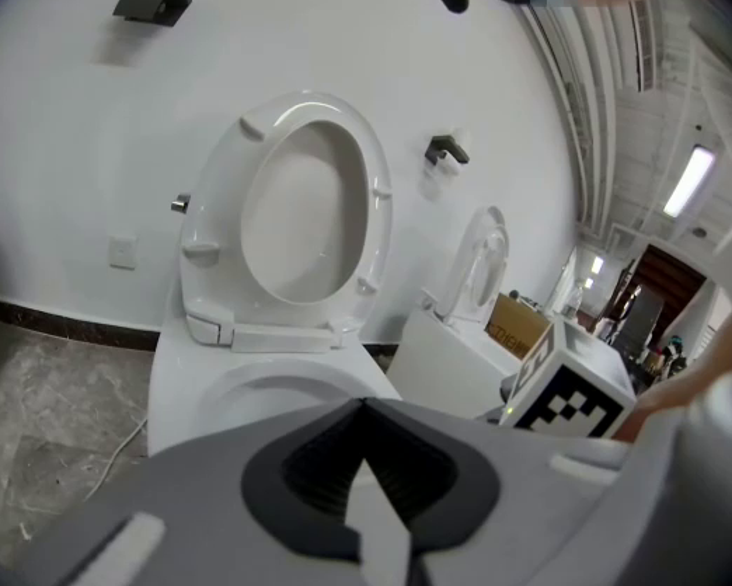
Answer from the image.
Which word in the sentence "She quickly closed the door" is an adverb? Quickly
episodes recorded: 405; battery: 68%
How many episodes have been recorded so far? 405 episodes have been recorded.
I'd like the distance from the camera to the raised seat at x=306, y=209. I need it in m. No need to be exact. Its depth is about 0.37 m.
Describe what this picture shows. A wide-angle view over a grey and black gripper shows two white toilets with their lids up against a white wall, with a patterned cube and a cardboard box to the right.
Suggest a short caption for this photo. Gripper facing two open toilets
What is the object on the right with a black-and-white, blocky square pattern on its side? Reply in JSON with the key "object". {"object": "cube with a fiducial marker"}
